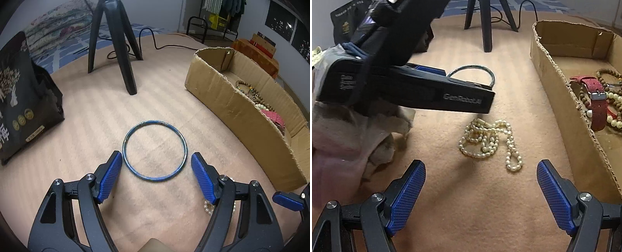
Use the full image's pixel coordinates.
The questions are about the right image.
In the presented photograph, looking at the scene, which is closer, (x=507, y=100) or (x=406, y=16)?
(x=406, y=16)

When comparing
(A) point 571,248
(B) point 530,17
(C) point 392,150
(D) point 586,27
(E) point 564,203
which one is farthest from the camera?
(B) point 530,17

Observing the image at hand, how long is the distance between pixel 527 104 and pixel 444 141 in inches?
4.12

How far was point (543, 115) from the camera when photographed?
181mm

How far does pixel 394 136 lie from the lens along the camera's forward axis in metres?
0.188

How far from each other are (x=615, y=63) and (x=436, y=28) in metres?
0.408

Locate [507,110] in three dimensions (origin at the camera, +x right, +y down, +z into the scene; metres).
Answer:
(0.046, -0.018, 0.192)

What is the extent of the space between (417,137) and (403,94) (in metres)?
0.096

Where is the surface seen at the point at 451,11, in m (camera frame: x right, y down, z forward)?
(-0.063, -0.411, 0.529)

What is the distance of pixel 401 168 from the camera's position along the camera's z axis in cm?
16.3

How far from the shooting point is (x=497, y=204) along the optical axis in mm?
132

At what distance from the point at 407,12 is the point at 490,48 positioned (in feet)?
0.763

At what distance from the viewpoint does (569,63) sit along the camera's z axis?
0.743ft

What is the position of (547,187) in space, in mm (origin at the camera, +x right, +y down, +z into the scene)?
(49, 39, 93)

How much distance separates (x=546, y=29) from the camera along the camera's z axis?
0.213 metres

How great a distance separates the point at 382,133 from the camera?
0.424ft

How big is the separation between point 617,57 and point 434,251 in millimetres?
365

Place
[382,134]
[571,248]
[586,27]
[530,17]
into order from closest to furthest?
[571,248]
[382,134]
[586,27]
[530,17]

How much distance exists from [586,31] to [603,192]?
0.257 meters

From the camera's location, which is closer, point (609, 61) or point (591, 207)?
point (591, 207)

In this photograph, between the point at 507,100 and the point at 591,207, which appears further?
the point at 507,100

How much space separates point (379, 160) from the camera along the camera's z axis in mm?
145

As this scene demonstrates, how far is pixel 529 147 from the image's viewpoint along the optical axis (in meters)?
0.160
